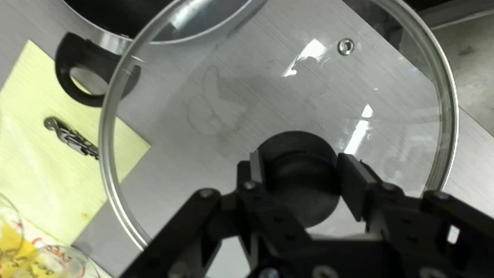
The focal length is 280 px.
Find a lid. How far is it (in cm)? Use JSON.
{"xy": [328, 68], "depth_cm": 34.8}
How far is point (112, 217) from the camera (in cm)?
45.3
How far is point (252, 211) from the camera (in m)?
0.10
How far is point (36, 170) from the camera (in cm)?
45.0
